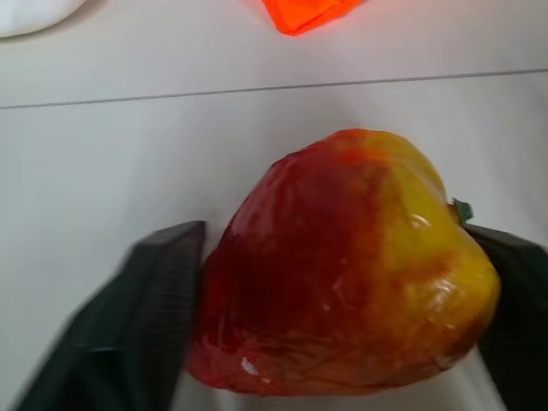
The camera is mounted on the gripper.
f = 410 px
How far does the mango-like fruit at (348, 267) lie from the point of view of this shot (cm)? Close to 6.7 cm.
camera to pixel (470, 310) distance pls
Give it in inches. About 2.6 in.
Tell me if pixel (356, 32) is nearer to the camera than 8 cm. No
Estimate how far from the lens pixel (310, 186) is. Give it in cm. Maybe 7.5 cm.
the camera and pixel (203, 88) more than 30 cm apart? No
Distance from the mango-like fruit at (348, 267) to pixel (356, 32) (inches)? That's roughly 5.6 in.
